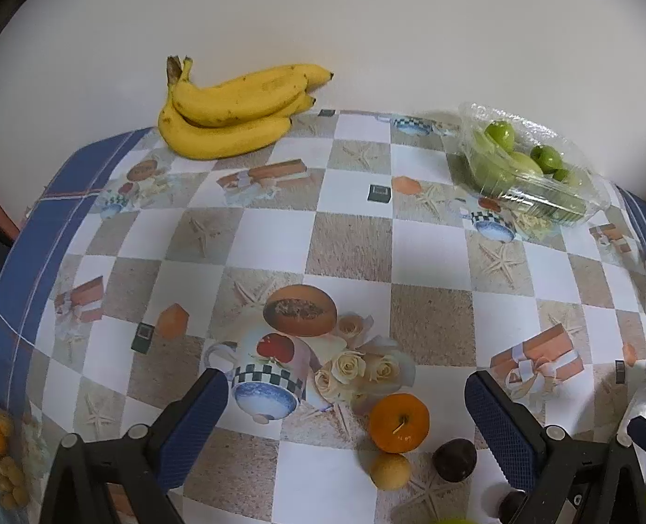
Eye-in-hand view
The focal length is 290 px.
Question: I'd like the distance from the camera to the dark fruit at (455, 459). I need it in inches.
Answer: roughly 5.0 inches

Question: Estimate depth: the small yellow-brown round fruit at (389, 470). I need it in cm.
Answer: roughly 12.7 centimeters

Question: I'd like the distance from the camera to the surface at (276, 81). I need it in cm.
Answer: roughly 27.6 centimeters

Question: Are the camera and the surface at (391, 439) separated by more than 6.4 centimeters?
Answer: yes

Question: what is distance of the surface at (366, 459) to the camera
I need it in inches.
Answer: roughly 5.8 inches

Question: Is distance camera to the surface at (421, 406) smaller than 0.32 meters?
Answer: yes

